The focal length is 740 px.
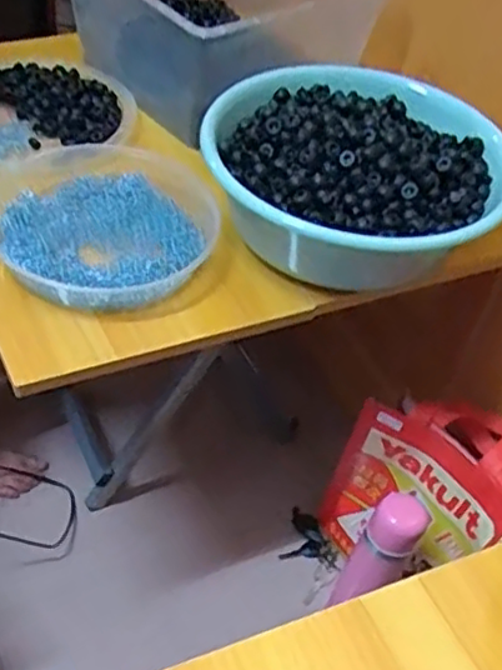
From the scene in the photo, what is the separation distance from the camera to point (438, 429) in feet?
2.860

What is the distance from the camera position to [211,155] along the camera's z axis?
703 millimetres

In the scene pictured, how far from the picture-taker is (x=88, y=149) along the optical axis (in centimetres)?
76.4

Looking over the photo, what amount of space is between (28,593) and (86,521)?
0.130 metres

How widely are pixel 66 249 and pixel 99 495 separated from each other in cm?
46.3

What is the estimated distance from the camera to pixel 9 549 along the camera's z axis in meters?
0.944

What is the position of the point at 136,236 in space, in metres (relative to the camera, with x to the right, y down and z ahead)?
(-0.110, -0.089, 0.722)

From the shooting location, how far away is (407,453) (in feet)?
2.963

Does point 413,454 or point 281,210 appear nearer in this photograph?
point 281,210

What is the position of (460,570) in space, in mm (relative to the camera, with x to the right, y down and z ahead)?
(155, 175, 545)

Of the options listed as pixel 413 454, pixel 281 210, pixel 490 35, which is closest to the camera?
pixel 281 210

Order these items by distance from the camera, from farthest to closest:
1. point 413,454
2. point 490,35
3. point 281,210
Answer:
point 413,454
point 490,35
point 281,210

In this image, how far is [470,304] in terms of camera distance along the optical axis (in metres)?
0.952

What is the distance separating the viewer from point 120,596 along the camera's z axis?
92.3 centimetres

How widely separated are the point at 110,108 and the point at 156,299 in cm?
25.1

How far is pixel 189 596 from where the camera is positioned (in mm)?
943

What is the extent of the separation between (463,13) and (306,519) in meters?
0.619

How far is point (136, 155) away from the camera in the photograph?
0.796 meters

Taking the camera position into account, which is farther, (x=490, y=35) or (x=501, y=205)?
(x=490, y=35)

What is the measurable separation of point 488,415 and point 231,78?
1.586 feet

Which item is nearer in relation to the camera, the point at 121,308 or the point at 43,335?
the point at 121,308

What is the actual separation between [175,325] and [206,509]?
468 mm

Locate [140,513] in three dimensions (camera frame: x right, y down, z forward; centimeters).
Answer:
(-15.9, 25.5, 103.1)
